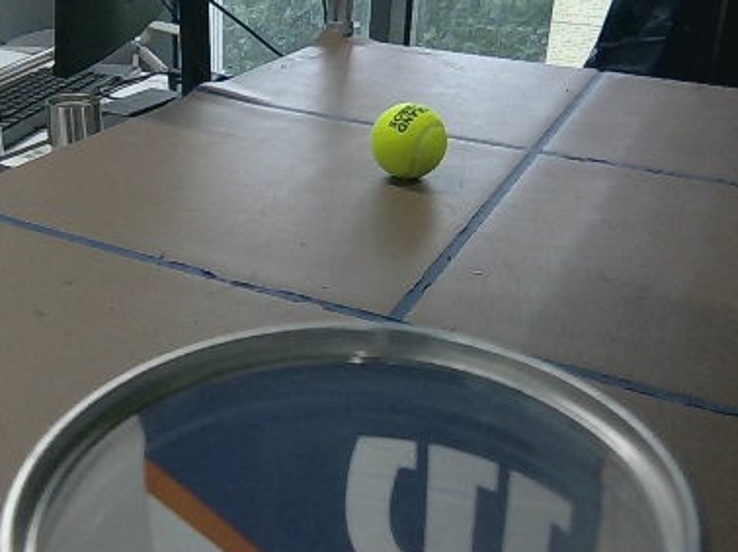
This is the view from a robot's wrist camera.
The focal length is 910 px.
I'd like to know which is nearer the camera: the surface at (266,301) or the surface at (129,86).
The surface at (266,301).

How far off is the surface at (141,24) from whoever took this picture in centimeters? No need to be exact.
118cm.

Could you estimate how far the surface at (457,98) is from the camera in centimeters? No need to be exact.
110cm.

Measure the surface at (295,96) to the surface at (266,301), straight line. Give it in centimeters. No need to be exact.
52cm.

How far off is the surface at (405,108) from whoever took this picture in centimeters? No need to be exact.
80cm.

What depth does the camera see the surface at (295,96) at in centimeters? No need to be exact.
106cm.

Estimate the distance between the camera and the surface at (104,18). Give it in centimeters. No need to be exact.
103cm.

